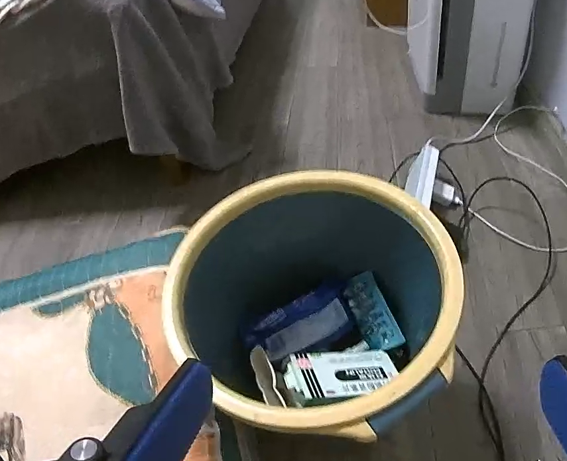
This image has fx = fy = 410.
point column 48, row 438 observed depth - 0.30 m
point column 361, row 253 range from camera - 0.46 m
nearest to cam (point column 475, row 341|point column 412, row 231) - point column 412, row 231
